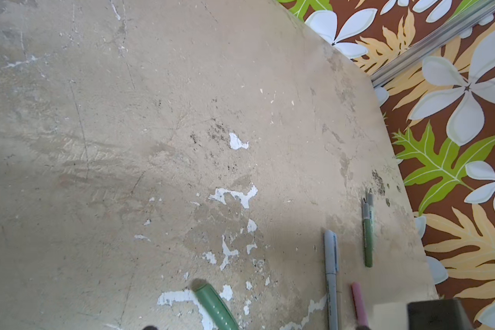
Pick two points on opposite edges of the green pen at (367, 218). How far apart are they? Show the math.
Physical size ≈ 14.1 cm
Edge pixels: (367, 192), (367, 267)
Apparent size = 267 - 192 = 75 px
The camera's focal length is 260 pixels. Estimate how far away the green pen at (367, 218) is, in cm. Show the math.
Depth = focal length · physical size / apparent size = 260 · 14.1 / 75 = 48.9 cm
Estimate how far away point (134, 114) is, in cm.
23.9
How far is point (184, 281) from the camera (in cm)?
22.4
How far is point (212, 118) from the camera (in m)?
0.300
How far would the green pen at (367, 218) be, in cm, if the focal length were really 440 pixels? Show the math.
Depth = focal length · physical size / apparent size = 440 · 14.1 / 75 = 82.7 cm
